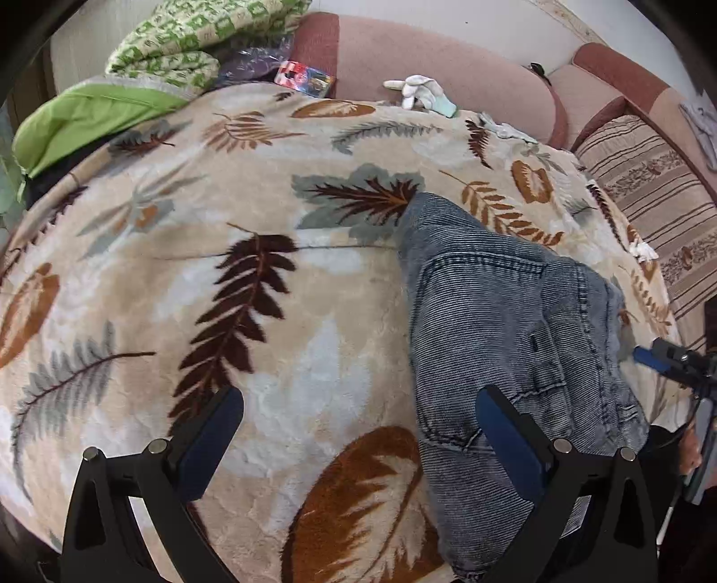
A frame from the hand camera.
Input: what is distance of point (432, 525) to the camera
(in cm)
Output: around 12.4 cm
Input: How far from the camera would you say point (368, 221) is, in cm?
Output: around 23.9 cm
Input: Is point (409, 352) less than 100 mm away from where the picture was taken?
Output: no
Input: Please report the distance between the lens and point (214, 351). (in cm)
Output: around 15.5 cm
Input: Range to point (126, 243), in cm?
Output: around 17.0 cm
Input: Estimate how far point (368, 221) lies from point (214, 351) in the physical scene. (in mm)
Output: around 167 mm
